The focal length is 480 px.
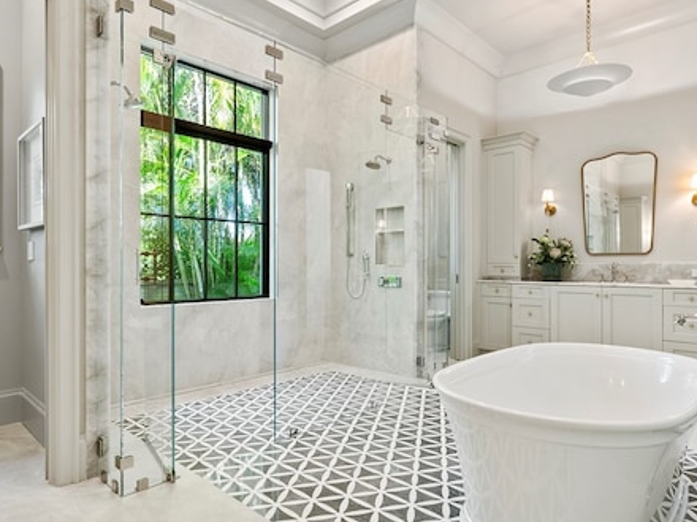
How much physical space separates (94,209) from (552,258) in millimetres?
4520

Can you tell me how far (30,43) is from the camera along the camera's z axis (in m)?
2.78

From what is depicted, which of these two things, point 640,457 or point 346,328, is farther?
point 346,328

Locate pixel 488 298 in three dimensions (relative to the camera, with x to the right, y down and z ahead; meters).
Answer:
(1.50, 0.41, 5.34)

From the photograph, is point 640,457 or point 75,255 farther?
point 75,255

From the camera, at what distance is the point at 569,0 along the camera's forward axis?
4596 mm

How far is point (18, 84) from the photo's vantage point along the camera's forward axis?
2913 millimetres

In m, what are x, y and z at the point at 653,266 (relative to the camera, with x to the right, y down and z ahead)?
(2.93, 0.06, 4.91)

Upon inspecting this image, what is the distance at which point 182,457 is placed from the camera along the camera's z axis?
8.22 ft

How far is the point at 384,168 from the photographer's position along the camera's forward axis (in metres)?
4.22

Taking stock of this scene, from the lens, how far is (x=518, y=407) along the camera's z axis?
8.45 feet

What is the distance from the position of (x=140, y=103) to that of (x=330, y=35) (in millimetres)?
3176

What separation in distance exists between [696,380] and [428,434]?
137 centimetres

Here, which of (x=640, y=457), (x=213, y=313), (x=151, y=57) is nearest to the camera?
(x=640, y=457)

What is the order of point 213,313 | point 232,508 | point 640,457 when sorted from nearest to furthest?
point 640,457 → point 232,508 → point 213,313

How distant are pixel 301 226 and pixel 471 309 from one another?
2374 millimetres

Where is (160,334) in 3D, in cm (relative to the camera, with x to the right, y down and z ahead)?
(-97, 38, 237)

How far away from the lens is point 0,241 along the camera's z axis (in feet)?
9.23

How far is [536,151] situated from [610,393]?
3562 millimetres

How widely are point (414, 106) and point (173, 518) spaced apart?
3.70m

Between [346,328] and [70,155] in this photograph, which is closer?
[70,155]

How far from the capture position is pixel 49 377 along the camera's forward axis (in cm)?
208

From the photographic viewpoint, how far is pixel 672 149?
15.8 feet
